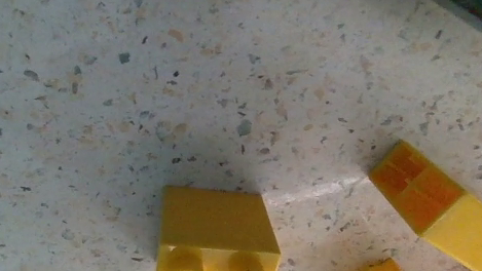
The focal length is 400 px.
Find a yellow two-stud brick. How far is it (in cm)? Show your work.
Pixel: (218, 244)
Edges: (158, 239), (280, 250)
Span in pixels = √((280 - 158)² + (250 - 239)²) = 122 px
True span ≈ 3.2 cm
Depth = focal length × true span / span in pixels = 400 × 3.2 / 122 = 10.5 cm
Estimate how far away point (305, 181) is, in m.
0.126
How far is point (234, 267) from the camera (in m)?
0.105
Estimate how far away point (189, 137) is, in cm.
11.8
